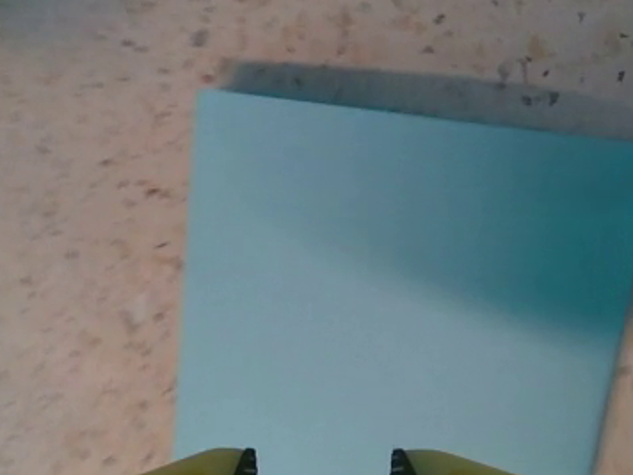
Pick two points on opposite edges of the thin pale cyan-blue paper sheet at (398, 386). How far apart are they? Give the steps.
Real size: about 9.7 cm
Edges: (180, 360), (603, 412)
Size in pixels = sqrt((603 - 180)^2 + (412 - 360)^2) = 426 px
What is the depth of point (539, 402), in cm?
13.4
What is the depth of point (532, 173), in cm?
13.2
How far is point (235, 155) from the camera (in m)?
0.16
